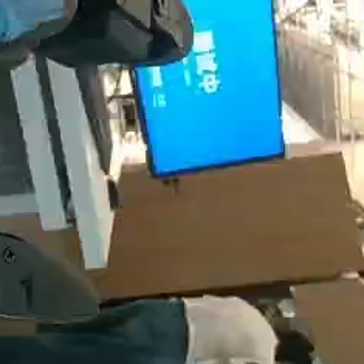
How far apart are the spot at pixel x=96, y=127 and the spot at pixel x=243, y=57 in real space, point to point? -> Just about 0.421 m.
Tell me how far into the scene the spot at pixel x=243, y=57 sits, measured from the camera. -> The depth is 1.398 m.
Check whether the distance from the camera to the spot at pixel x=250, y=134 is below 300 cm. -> yep
